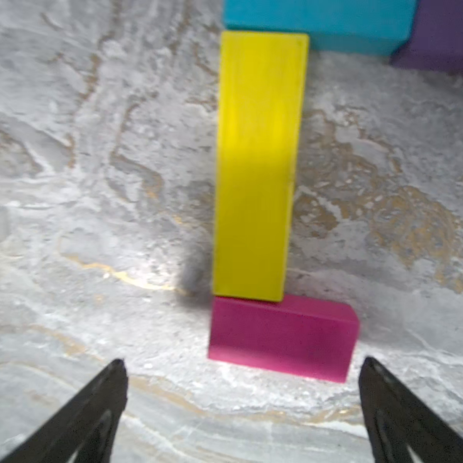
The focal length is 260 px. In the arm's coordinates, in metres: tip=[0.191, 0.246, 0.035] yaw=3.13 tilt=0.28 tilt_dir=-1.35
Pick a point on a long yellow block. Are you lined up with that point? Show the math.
Long yellow block: pixel (255, 164)
Spot straight below the gripper: (251, 346)
Offset right in the picture ≈ 0.001 m
Offset up in the picture ≈ 0.071 m
Picture right, in the arm's axes = (cos(yaw), sin(yaw)) = (cos(3.13), sin(3.13)) = (-1.000, 0.012)
Picture up, in the arm's axes = (-sin(yaw), cos(yaw)) = (-0.012, -1.000)
Move = offset right * picture right + offset up * picture up = 0.001 * (-1.000, 0.012) + 0.071 * (-0.012, -1.000) = (-0.002, -0.071) m
Target = tip + move = (0.191, 0.246) + (-0.002, -0.071) = (0.189, 0.175) m
Distance to move = sqrt((-0.002)^2 + (-0.071)^2) = 0.071 m
Lined up (within 0.02 m)? 0.071 >= 0.02, so no
